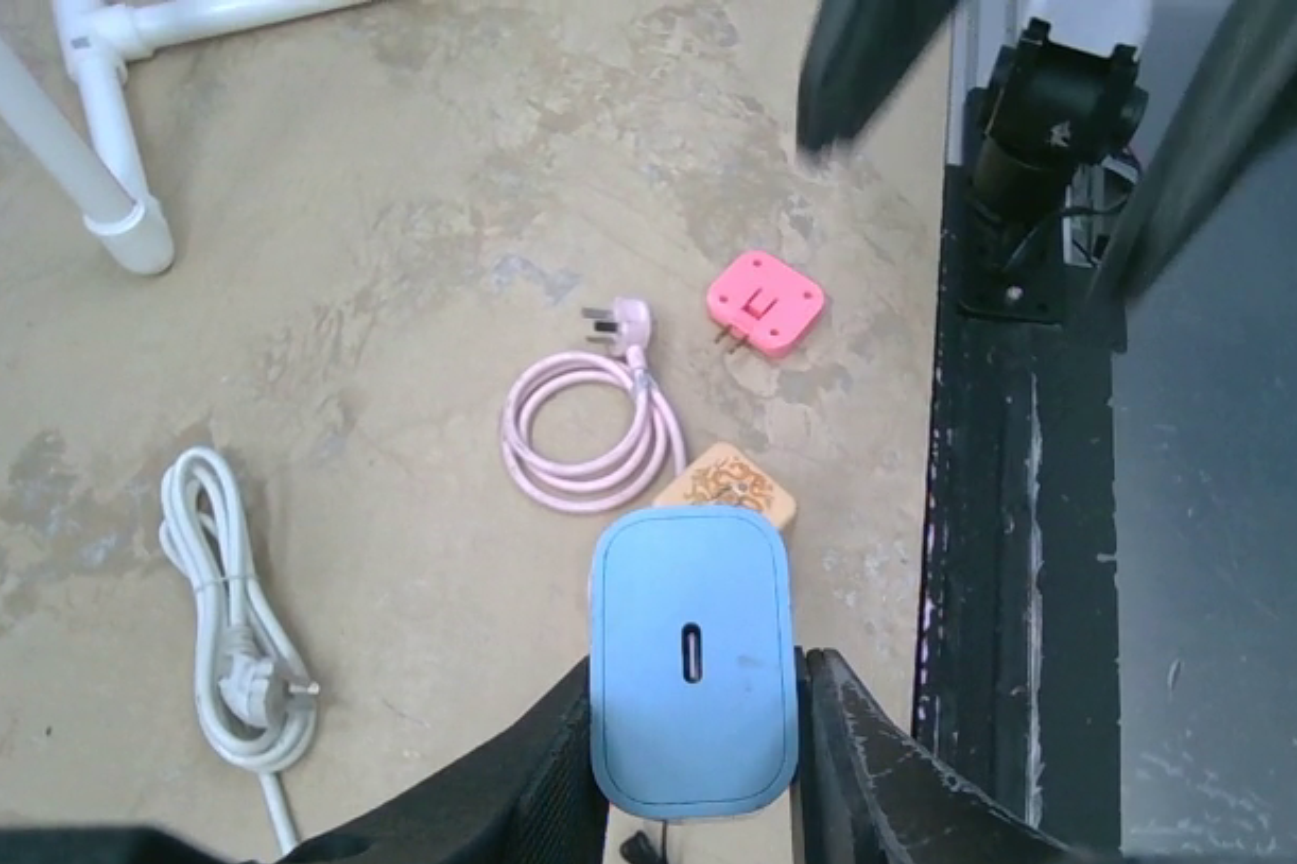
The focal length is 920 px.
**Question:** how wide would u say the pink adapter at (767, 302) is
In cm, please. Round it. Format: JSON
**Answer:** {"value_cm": 7}

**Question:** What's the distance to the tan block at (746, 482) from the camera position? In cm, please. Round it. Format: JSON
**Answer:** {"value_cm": 45}

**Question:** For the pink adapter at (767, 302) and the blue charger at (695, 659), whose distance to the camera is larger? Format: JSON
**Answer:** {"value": "pink adapter"}

